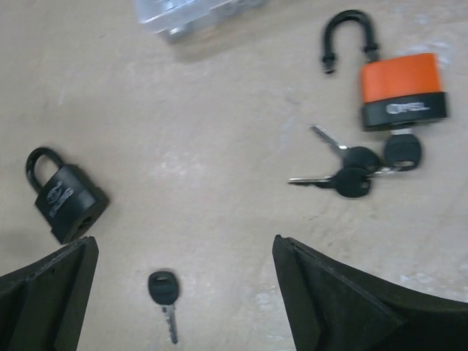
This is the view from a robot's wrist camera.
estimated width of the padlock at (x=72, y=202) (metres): 0.052
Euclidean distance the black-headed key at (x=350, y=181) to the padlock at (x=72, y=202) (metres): 0.214
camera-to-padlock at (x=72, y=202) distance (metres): 0.271
